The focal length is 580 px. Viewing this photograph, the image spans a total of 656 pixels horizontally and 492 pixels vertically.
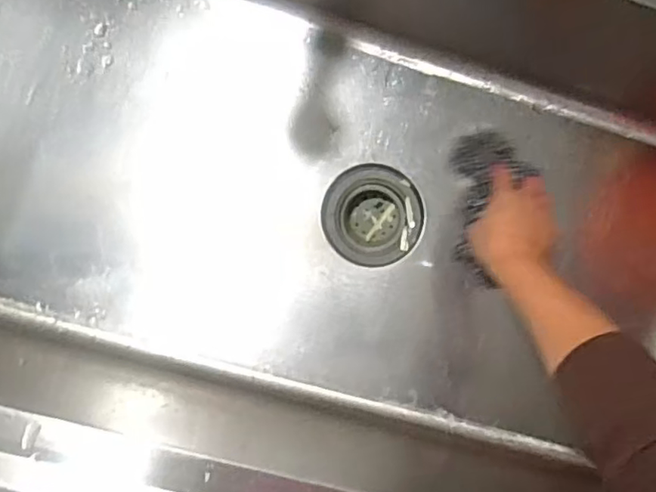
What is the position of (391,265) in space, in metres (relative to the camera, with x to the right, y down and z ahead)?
(0.073, 0.021, 0.650)

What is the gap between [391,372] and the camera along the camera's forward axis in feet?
2.129

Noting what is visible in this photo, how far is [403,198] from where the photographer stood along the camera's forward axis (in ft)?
2.150

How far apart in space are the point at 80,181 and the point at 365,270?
0.325m

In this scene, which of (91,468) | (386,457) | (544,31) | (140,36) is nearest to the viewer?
(91,468)

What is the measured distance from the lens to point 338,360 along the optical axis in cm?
64.8

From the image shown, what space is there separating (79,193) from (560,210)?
548mm

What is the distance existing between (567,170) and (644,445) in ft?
1.280

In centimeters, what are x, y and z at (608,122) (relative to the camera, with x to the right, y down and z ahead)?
(33.4, -14.7, 65.4)

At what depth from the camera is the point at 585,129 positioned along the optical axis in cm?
65.7

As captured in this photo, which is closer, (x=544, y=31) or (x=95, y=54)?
(x=95, y=54)

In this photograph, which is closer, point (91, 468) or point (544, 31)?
point (91, 468)

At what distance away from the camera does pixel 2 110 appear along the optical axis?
646 millimetres

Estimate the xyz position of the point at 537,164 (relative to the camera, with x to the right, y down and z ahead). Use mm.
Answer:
(251, -97, 666)

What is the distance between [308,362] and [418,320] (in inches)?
5.10

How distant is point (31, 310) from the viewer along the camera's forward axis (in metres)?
0.633

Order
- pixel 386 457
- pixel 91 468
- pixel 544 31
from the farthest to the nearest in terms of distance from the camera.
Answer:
pixel 544 31
pixel 386 457
pixel 91 468

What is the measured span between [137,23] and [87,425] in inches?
17.17

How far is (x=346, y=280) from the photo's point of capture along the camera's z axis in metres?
0.650

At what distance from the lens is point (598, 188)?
669 mm

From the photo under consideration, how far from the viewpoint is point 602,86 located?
2.321 feet

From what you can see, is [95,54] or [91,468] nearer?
[91,468]

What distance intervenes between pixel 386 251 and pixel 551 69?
34.3cm
